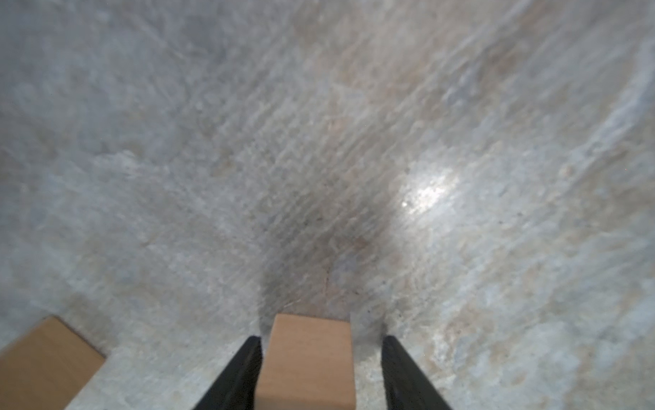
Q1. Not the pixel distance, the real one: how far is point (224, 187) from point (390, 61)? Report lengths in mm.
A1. about 59 mm

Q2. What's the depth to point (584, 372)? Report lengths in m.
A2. about 0.101 m

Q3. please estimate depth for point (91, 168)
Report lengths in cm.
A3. about 7.6 cm

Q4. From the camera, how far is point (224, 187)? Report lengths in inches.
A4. about 3.0 in

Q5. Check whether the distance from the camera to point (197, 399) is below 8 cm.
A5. no

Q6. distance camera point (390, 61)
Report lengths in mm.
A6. about 63 mm

